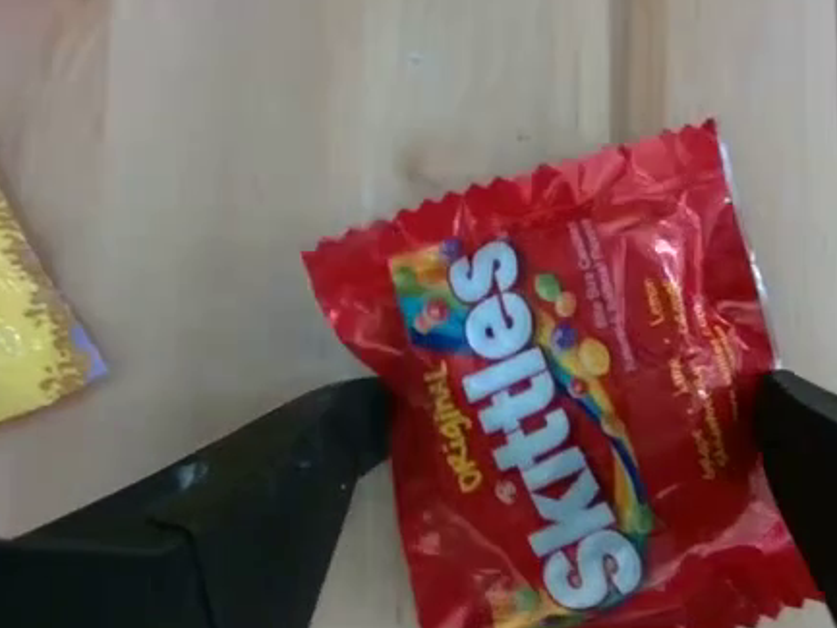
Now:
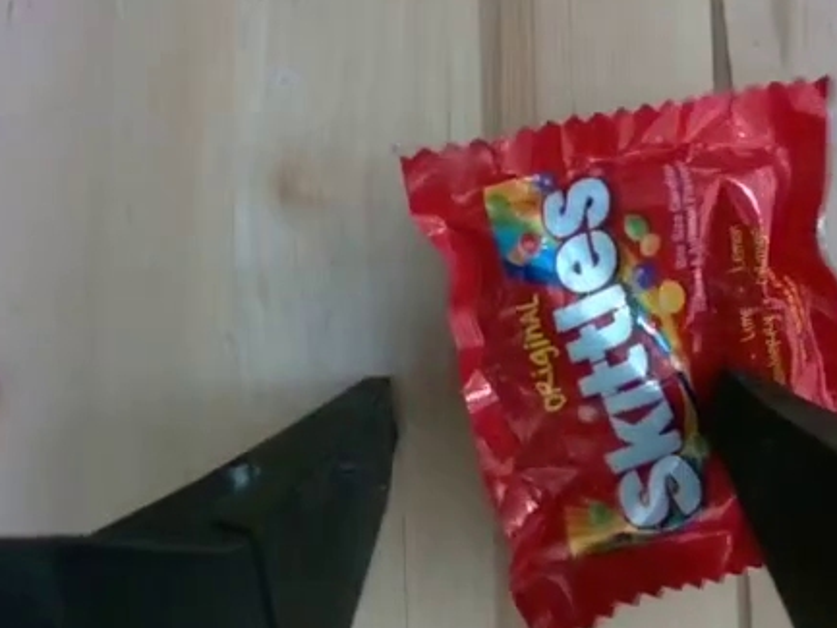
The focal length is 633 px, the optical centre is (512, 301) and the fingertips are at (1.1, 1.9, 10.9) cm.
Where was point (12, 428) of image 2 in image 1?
[130, 401]
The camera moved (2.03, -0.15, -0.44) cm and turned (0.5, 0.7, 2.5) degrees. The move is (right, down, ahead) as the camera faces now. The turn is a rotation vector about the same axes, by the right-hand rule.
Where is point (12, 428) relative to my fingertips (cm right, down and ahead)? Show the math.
Match in image 1: (130, 401)
Lens distortion: small
Corrected for the turn = (130, 401) rotated by (-0.5, -0.7, -2.5) degrees = (124, 424)
Disparity in x = 124 − 12 = 112 px
Pixels from centre = 124 − 512 = -388 px
Depth = (focal length × move right − pixels from centre × move ahead) ÷ disparity = (633 × 2.03 − (-388) × (-0.44)) ÷ 112 = (1284.99 − 170.72) ÷ 112 = 1114.27 ÷ 112 = 9.9 cm
Right of the camera = (x − centre x) × depth ÷ focal length = (12 − 512) × 9.9 ÷ 633 = -7.8 cm
Down from the camera = (y − centre y) × depth ÷ focal length = (428 − 301) × 9.9 ÷ 633 = 2.0 cm
From the fingertips = (right, down, depth) − fingertips = (-7.8, 2.0, 9.9) − (1.1, 1.9, 10.9) = (-8.9, 0.1, -1.0) cm
Between the fingers? no
